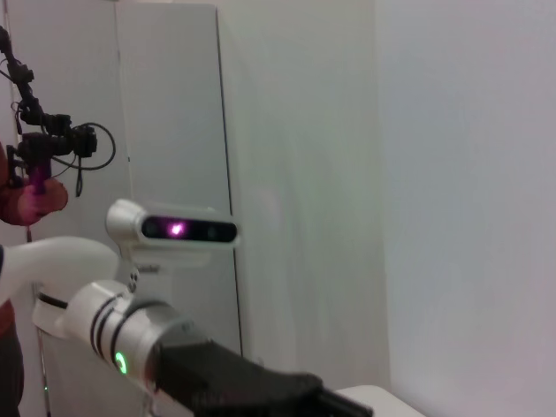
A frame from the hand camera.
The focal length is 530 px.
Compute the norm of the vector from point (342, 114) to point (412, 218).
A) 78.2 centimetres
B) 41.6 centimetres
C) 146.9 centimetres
B) 41.6 centimetres
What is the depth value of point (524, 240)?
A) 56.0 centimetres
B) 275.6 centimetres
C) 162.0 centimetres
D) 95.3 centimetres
A) 56.0 centimetres
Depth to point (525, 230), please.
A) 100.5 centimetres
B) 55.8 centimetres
B) 55.8 centimetres
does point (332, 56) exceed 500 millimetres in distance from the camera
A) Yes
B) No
A) Yes
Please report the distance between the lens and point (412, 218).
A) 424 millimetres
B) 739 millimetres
B) 739 millimetres
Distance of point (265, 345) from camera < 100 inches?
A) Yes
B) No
A) Yes
